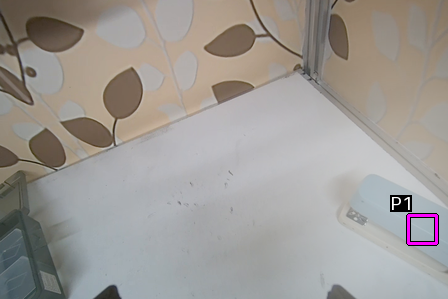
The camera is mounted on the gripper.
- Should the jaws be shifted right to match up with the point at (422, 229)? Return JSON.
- {"estimate": true}
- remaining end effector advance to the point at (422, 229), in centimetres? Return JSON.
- {"estimate_cm": 9.2}
